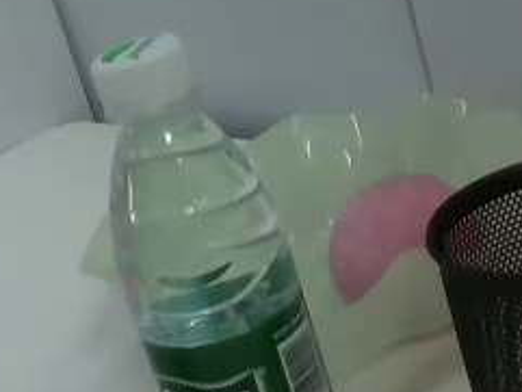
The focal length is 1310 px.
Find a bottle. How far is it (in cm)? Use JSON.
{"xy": [204, 260], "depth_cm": 43.2}
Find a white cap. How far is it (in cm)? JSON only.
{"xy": [141, 76], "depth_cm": 41.5}
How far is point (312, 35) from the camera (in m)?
0.789
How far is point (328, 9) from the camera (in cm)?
76.5
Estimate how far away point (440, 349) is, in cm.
54.6
